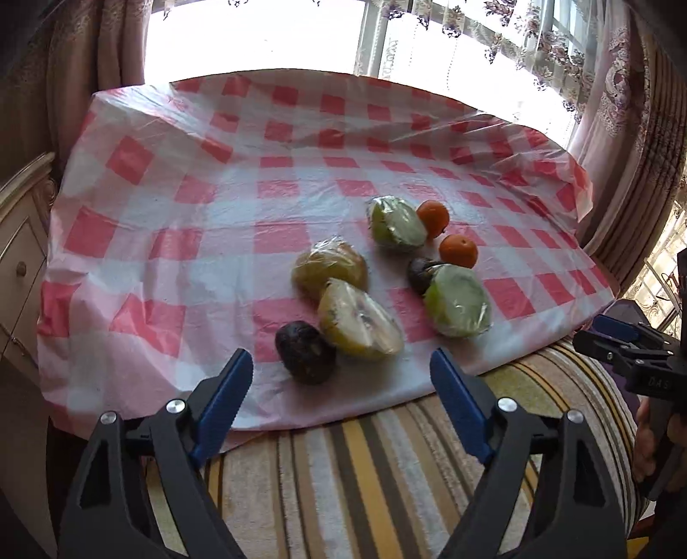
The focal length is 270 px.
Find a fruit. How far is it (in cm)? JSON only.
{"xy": [354, 323], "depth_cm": 15.9}
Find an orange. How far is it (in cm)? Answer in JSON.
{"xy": [456, 249], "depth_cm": 24.2}
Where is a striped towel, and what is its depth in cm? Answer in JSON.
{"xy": [385, 484], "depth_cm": 10.8}
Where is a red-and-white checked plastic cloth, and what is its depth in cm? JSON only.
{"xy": [196, 189], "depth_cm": 30.8}
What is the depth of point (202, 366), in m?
0.156
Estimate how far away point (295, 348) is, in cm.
14.5
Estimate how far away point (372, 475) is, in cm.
11.3
